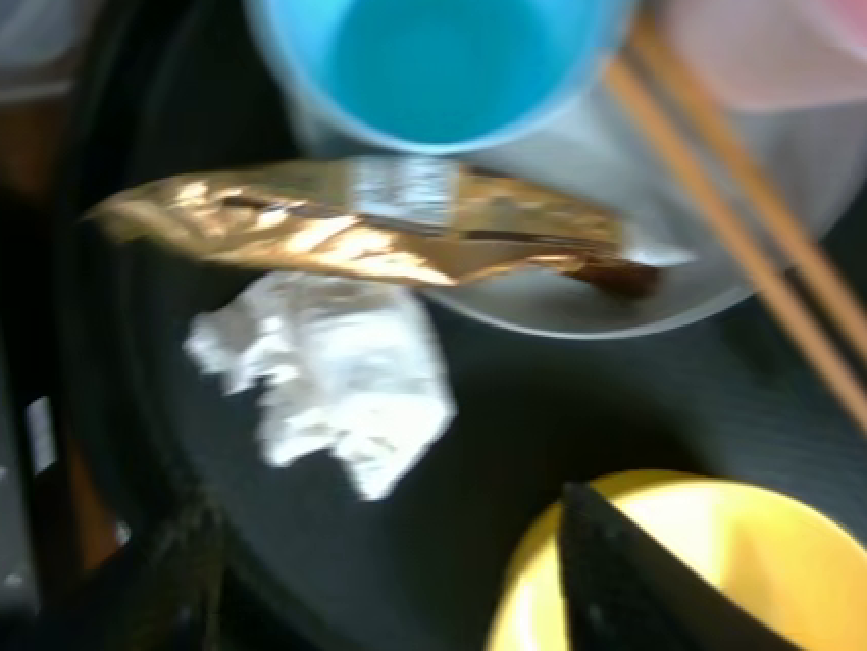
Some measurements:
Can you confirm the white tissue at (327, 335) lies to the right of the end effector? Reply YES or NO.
NO
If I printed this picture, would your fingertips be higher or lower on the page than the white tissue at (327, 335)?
lower
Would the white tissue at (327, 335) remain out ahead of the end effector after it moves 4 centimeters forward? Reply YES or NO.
YES
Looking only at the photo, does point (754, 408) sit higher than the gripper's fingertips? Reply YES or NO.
YES
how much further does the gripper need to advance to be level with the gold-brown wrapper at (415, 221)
4 inches
